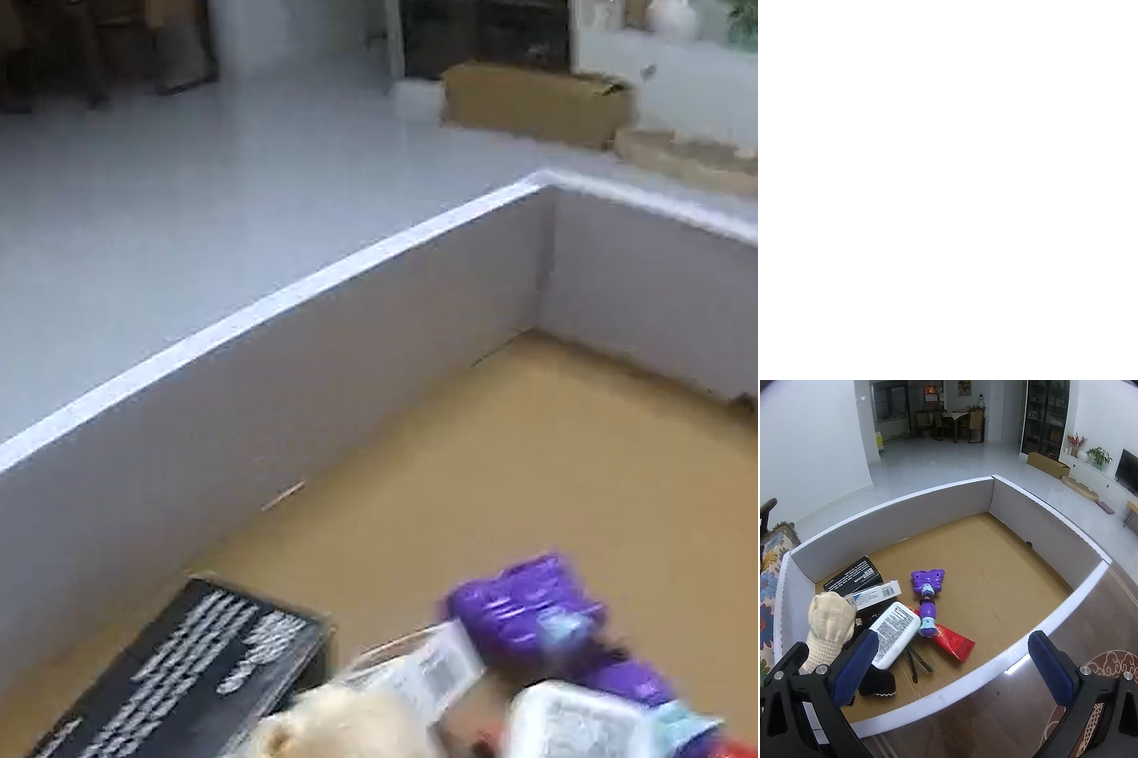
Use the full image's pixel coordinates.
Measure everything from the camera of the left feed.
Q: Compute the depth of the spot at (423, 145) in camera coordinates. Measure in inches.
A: 115.8 in
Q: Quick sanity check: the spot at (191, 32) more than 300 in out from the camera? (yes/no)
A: no
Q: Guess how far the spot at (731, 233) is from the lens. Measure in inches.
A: 16.1 in
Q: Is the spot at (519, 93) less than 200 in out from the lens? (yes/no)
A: yes
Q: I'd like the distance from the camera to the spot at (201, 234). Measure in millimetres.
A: 2305 mm
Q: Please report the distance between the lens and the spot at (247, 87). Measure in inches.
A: 140.4 in
